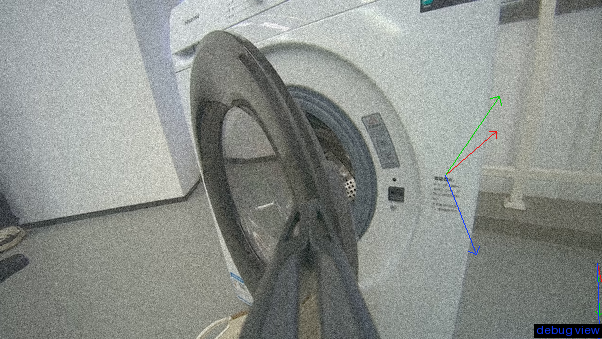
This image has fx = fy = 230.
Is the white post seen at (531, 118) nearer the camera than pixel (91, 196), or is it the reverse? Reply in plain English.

That's the white post seen at (531, 118).

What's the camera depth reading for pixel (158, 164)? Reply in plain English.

Approximately 150.6 centimetres.

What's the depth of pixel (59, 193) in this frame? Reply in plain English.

The depth is 145.8 centimetres.

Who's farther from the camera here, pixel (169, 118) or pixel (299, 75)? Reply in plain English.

Pixel (169, 118) is more distant.

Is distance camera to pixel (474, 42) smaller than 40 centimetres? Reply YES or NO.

YES

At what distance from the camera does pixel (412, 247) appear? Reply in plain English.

32.2 centimetres or so.

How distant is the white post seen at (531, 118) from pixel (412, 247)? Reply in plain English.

Just about 82.9 centimetres.

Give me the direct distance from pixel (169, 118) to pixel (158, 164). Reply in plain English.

That's roughly 30.9 centimetres.

